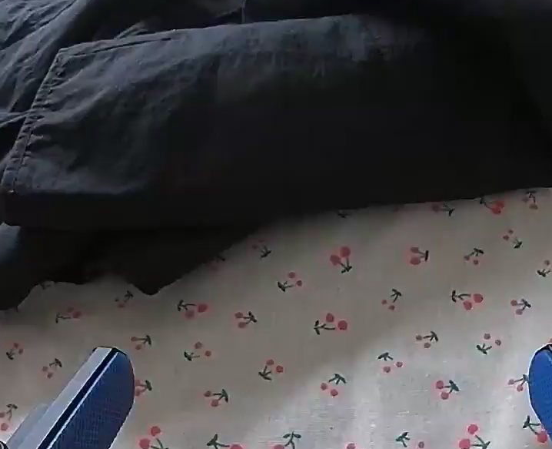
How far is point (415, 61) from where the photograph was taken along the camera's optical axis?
0.857 feet

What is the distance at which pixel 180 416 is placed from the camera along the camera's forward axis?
8.51 inches

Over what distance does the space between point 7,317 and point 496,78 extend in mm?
334

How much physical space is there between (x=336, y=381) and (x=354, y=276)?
6.2 centimetres

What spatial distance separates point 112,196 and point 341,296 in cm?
13.3

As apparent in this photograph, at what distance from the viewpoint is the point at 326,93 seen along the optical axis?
25.8 cm

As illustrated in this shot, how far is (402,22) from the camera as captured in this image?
10.83 inches

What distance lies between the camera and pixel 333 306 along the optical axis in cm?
25.0

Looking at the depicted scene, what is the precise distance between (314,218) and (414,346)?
9.8 centimetres

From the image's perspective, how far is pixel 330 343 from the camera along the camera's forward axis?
23.7 centimetres

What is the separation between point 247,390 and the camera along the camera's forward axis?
0.224 meters

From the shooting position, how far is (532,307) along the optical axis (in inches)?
9.25

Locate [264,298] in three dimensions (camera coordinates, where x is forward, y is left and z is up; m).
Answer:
(0.256, 0.007, -0.040)

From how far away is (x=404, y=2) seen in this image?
0.271 metres

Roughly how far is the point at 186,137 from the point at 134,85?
0.154 ft

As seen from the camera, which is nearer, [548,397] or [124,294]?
[548,397]

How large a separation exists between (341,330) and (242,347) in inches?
2.05

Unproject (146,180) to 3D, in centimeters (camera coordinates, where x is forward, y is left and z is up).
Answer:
(23.9, 6.8, 2.2)

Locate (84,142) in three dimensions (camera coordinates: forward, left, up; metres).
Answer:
(0.242, 0.105, 0.043)

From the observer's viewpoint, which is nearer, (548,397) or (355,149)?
(548,397)

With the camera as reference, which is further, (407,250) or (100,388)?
(407,250)
